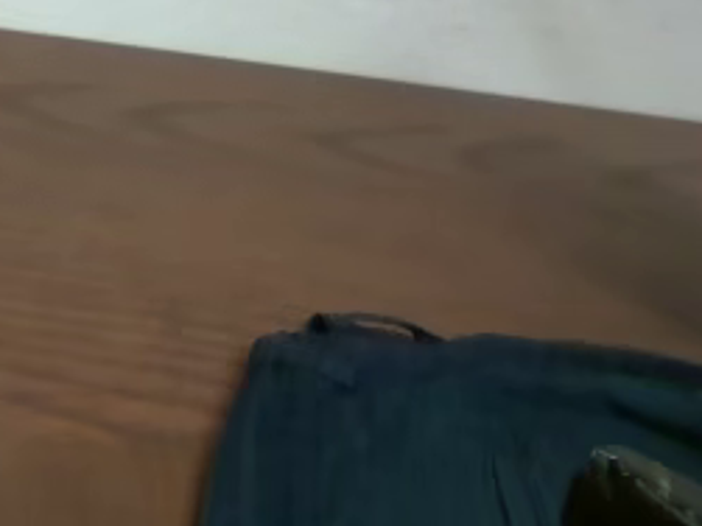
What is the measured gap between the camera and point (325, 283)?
428mm

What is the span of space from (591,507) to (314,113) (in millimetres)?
486

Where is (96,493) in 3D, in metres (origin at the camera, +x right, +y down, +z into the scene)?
(-0.083, 0.076, 0.295)

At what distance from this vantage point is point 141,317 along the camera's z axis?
0.371 m

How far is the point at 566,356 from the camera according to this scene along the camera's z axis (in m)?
0.404

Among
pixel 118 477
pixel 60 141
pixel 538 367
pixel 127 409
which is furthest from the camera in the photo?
pixel 60 141

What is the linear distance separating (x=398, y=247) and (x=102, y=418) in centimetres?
19.6

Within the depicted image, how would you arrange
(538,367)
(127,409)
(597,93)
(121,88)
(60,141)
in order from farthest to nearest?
(597,93)
(121,88)
(60,141)
(538,367)
(127,409)

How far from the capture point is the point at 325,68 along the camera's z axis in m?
0.619

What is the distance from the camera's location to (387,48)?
2.037ft

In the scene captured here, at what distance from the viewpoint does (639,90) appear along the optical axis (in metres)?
0.689

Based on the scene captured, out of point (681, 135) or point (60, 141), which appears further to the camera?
point (681, 135)

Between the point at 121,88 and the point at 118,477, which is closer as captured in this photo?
the point at 118,477

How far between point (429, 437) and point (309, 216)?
0.158 meters

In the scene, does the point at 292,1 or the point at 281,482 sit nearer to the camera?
the point at 281,482

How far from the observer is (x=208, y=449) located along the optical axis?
0.327 m

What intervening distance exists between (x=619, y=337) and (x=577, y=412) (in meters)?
0.089

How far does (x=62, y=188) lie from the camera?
0.428 m

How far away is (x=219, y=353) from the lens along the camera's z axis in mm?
369

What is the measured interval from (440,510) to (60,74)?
343 mm

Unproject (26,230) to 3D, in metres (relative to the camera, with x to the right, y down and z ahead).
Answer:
(-0.146, -0.013, 0.393)

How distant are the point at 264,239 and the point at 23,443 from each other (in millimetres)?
174

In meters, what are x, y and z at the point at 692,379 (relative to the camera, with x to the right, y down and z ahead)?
(0.137, 0.047, 0.423)
